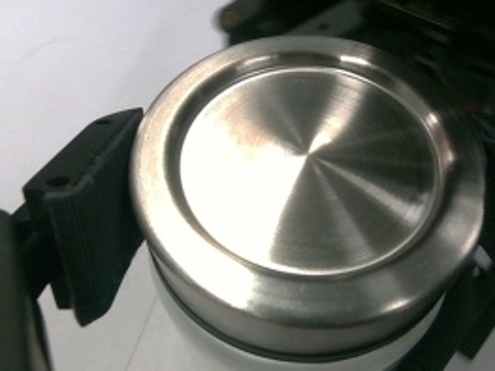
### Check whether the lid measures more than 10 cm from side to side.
No

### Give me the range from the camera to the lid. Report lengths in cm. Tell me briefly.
Close to 8.2 cm.

